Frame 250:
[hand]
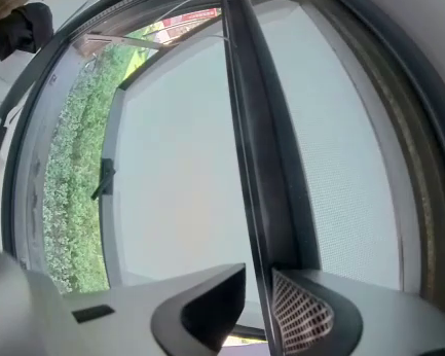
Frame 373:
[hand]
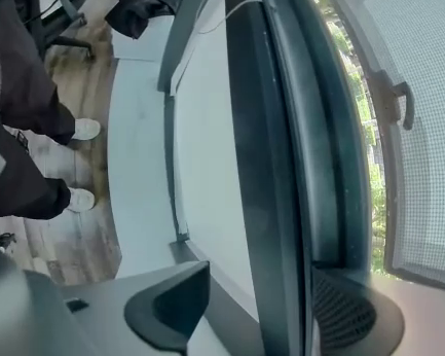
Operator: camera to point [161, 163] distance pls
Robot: 86.9 cm
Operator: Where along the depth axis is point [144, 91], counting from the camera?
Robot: 86.9 cm
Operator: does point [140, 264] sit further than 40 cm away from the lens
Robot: yes
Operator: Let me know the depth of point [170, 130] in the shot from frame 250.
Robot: 40.6 cm
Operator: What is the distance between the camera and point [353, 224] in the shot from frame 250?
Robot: 17.8 cm
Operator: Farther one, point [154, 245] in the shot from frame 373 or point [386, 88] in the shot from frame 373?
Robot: point [154, 245] in the shot from frame 373
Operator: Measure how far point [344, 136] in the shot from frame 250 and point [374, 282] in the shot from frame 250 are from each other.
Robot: 25.2 cm
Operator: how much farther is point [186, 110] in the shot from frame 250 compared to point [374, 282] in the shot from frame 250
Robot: 25.1 cm
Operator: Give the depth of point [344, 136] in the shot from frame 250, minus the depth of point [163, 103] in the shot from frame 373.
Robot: -69.8 cm
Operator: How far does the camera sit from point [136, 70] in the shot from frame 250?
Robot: 54.4 cm
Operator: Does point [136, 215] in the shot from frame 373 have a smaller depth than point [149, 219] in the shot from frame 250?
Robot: no
